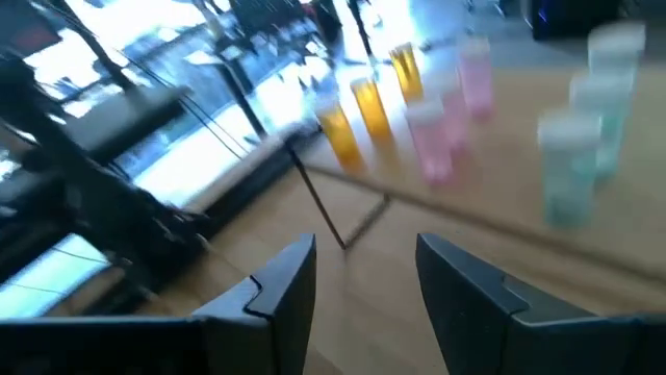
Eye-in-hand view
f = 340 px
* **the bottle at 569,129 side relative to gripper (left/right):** Right
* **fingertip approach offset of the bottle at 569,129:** 0.071 m
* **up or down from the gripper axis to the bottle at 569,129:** Up
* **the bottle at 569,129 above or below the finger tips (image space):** Above
